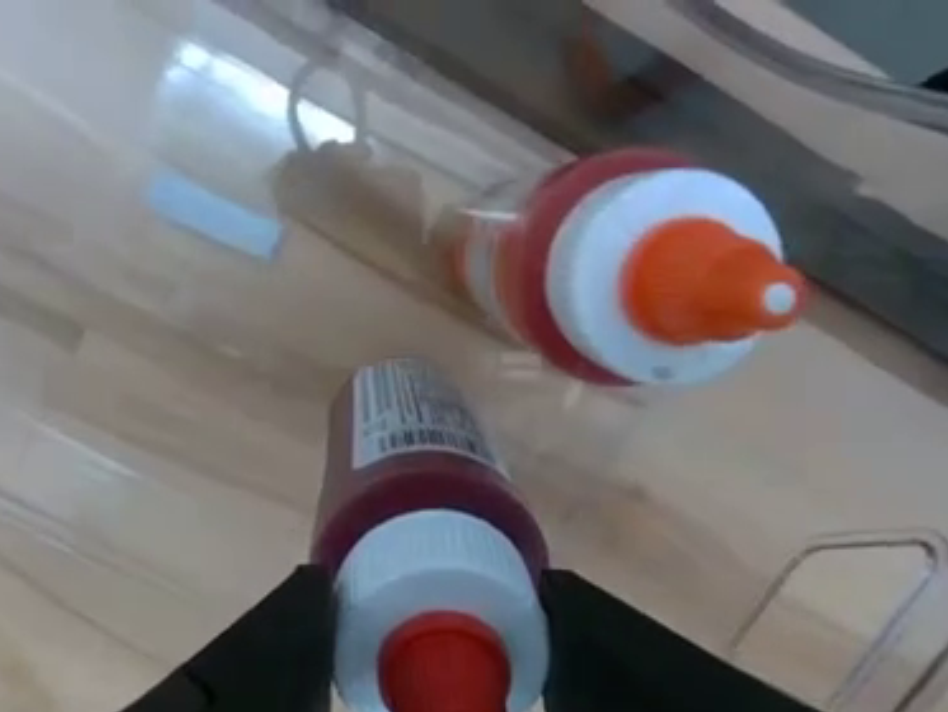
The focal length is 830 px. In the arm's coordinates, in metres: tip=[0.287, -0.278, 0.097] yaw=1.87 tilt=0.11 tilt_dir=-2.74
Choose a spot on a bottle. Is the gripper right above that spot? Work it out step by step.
Bottle: pixel (428, 542)
Where the gripper would land: (439, 602)
Offset right in the picture ≈ -0.002 m
Offset up in the picture ≈ 0.011 m
Picture right, in the arm's axes = (cos(yaw), sin(yaw)) = (cos(1.87), sin(1.87)) = (-0.295, 0.956)
Picture up, in the arm's axes = (-sin(yaw), cos(yaw)) = (-0.956, -0.295)
Move = offset right · picture right + offset up · picture up = -0.002 · (-0.295, 0.956) + 0.011 · (-0.956, -0.295) = (-0.010, -0.005) m
New position = tip + move = (0.287, -0.278) + (-0.010, -0.005) = (0.277, -0.283) m
Distance to move = √((-0.010)² + (-0.005)²) = 0.011 m
Lined up (within 0.02 m)? 0.011 < 0.02, so yes
